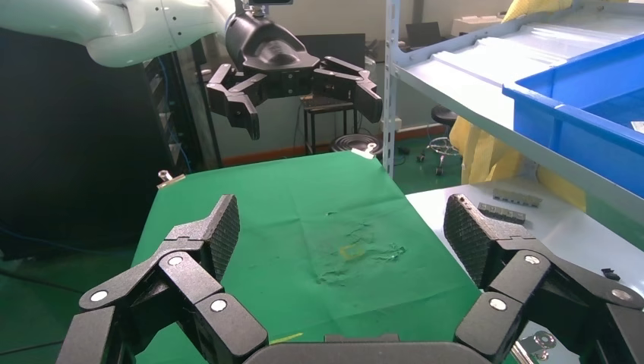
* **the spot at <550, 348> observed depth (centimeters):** 45.3
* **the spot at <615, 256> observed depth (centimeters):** 71.5
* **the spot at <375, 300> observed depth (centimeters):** 53.4
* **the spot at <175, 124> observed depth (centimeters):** 219.2
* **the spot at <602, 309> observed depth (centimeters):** 8.6
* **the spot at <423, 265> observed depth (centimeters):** 59.4
